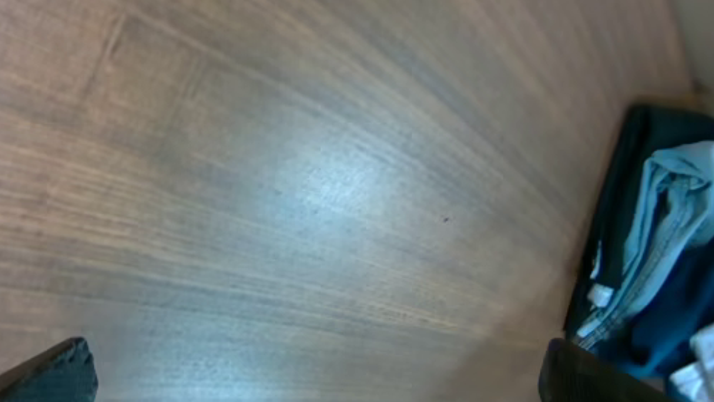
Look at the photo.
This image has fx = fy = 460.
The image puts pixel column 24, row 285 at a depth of 175 mm.
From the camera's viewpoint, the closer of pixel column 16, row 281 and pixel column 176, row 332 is pixel column 16, row 281.
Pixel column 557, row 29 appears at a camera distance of 364 mm.
